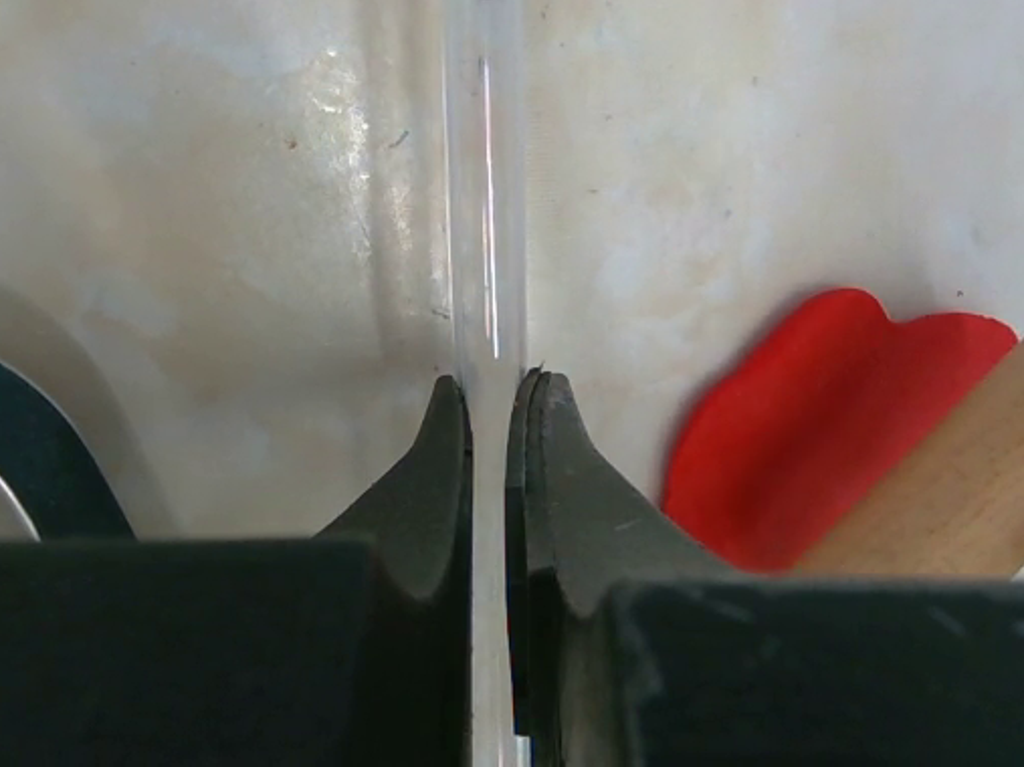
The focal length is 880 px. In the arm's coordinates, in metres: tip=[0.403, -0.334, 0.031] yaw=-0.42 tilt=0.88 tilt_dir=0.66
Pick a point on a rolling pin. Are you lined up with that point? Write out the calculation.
Rolling pin: pixel (962, 513)
Spot straight below the gripper: (471, 379)
Error right in the image ≈ 0.086 m
Error up in the image ≈ -0.028 m
Image right, in the arm's axes = (cos(yaw), sin(yaw)) = (cos(-0.42), sin(-0.42)) = (0.913, -0.408)
Image up, in the arm's axes = (-sin(yaw), cos(yaw)) = (0.408, 0.913)
Move = error right × image right + error up × image up = 0.086 × (0.913, -0.408) + (-0.028) × (0.408, 0.913) = (0.067, -0.061) m
Goal = tip + move = (0.403, -0.334) + (0.067, -0.061) = (0.470, -0.395) m
Length of the move = √(0.067² + (-0.061)²) = 0.091 m
Lined up (within 0.02 m)? 0.091 ≥ 0.02, so no
